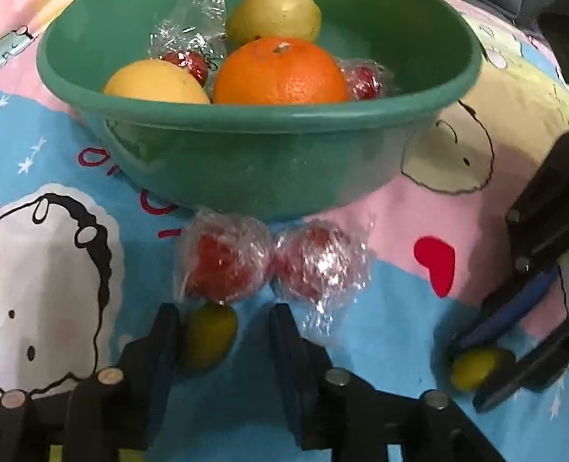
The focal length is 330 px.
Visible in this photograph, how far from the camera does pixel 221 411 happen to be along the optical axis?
104 mm

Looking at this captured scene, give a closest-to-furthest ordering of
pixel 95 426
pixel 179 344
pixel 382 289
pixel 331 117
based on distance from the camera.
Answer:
pixel 95 426
pixel 331 117
pixel 179 344
pixel 382 289

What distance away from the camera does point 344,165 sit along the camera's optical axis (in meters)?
0.10

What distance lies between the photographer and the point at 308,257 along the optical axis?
0.360ft

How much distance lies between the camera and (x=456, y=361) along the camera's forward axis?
0.361ft

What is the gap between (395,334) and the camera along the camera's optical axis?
12.4cm

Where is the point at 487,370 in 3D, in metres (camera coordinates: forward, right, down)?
(0.098, 0.077, 0.050)

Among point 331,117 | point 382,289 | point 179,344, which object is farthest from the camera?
point 382,289

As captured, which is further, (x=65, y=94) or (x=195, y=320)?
(x=195, y=320)

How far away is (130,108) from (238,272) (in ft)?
0.20

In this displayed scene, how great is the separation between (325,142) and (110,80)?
0.10m

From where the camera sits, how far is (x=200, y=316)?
0.11 meters

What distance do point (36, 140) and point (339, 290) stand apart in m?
0.20

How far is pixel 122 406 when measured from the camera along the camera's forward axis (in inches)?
2.53

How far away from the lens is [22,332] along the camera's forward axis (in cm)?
10.5

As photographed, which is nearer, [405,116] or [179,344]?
[405,116]

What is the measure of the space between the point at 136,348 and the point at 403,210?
0.421 feet

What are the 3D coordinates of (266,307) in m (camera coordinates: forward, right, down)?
(0.125, -0.007, 0.029)

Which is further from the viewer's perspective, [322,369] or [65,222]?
[65,222]

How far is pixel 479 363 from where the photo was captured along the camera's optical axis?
3.98 inches

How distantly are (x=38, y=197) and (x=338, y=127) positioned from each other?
0.16m

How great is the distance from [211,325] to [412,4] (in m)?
0.20

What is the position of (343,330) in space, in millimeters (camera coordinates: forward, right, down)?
(124, 24, 38)
